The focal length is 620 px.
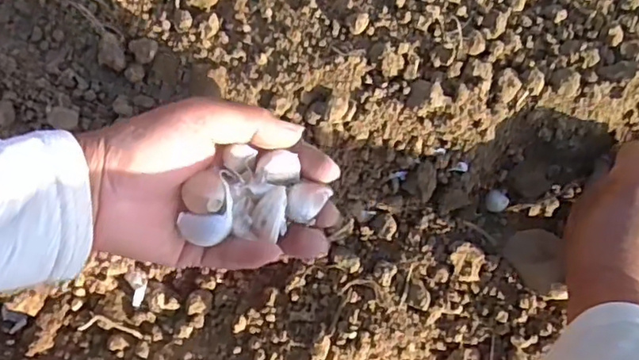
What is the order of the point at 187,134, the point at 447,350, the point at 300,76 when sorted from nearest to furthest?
the point at 187,134 → the point at 300,76 → the point at 447,350

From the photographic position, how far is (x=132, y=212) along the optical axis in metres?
0.30

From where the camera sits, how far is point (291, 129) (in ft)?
1.06

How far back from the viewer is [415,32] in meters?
0.39

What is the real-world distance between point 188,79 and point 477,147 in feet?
0.62

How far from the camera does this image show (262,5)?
388mm

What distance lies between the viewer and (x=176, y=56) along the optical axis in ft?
1.25

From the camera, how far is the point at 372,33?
386 mm

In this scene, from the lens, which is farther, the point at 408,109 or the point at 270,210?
the point at 408,109

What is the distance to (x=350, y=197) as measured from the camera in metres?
0.42

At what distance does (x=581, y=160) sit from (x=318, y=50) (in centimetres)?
20.3

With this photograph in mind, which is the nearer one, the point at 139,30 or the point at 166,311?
the point at 139,30

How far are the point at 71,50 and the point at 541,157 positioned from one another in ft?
1.03

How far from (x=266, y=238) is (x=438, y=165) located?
14.4cm

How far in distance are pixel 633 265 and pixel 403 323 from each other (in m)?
0.14

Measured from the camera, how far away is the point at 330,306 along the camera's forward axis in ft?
1.37

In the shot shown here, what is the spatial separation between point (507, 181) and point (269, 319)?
189 mm

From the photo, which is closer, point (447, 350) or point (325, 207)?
point (325, 207)

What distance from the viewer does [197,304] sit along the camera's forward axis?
1.380ft

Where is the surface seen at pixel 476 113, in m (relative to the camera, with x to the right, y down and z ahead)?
(0.098, -0.041, 0.385)

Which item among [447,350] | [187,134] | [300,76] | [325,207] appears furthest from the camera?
[447,350]

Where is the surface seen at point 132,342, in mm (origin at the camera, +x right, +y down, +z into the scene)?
(-127, 110, 420)

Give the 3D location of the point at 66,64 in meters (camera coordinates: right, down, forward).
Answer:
(-0.158, -0.072, 0.388)
